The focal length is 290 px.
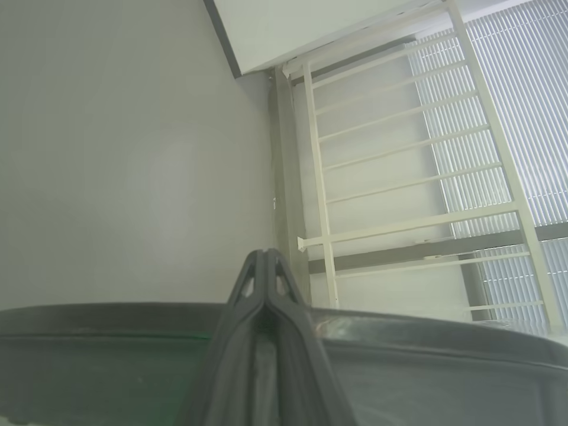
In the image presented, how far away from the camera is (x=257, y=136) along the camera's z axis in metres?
1.256

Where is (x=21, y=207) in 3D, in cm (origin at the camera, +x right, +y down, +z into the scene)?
(-44.6, -0.8, 46.0)

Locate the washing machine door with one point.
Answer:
[102, 322]

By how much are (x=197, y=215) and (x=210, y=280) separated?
0.194 m

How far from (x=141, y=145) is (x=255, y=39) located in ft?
2.047

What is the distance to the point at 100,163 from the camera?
1.971ft

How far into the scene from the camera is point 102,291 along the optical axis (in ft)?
1.825

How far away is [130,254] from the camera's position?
24.60 inches

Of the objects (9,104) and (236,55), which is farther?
(236,55)

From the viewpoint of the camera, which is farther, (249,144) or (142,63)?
(249,144)

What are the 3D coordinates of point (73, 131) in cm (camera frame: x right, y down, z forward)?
(-43.3, -16.9, 56.5)

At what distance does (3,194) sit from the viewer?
1.447 feet

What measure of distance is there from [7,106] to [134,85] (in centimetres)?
30.5

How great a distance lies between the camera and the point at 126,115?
67.9 cm

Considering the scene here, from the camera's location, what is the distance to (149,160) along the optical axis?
2.334 ft

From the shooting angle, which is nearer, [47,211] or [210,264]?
[47,211]

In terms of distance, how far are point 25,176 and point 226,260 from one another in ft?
1.852

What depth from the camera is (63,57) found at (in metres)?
0.576
